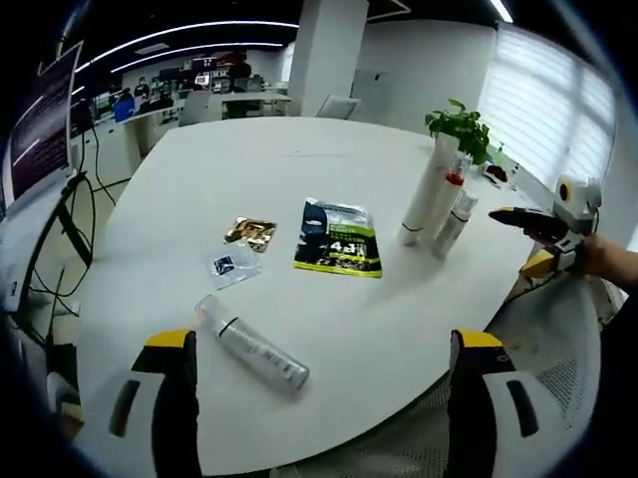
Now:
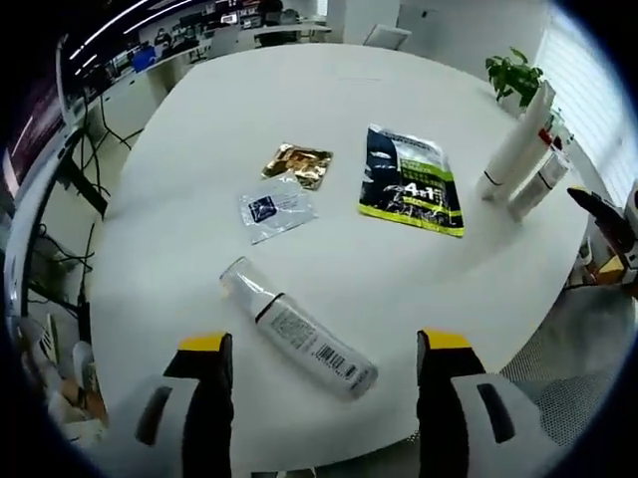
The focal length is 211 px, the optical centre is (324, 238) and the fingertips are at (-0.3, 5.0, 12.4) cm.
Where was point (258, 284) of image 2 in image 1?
[221, 311]
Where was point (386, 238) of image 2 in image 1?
[314, 285]
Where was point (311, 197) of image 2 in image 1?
[259, 258]
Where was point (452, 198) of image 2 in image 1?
[371, 249]
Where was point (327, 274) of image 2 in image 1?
[270, 310]
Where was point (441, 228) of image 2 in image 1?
[360, 273]
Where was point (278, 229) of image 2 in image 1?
[235, 279]
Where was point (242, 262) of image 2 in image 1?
[210, 298]
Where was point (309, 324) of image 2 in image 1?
[257, 337]
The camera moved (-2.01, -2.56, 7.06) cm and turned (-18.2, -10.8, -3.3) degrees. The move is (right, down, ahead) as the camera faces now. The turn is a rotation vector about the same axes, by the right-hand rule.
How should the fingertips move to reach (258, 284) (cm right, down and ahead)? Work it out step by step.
Same point in image 1: (221, 311)
Lens distortion: too large to triangulate
Estimated depth ≈ 13.4 cm
Right of the camera ≈ -4.4 cm
Down from the camera ≈ 3.1 cm
Offset = (right, down, depth) - fingertips = (-4.4, 3.1, 13.4) - (-0.3, 5.0, 12.4) = (-4.1, -1.9, 1.0) cm
If I closed now, would that point be between the fingertips? no
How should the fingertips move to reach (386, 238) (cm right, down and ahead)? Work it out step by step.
Same point in image 1: (314, 285)
Lens distortion: small
Corrected for the turn = (314, 285) rotated by (18.2, 10.8, 3.3) degrees = (353, 218)
Disparity in x = 353 - 386 = -33 px
Pixels from centre = 353 - 324 = 29 px
Depth = (focal length × move right - pixels from centre × move ahead) / disparity = (211 × (-2.01) - 29 × 7.06) / (-33) = (-424.11 - 204.74) / (-33) = -628.85 / (-33) = 19.1 cm
Right of the camera ≈ 5.8 cm
Down from the camera ≈ 0.0 cm
Offset = (right, down, depth) - fingertips = (5.8, 0.0, 19.1) - (-0.3, 5.0, 12.4) = (6.1, -5.0, 6.7) cm
If I closed now, would that point be between the fingertips? no
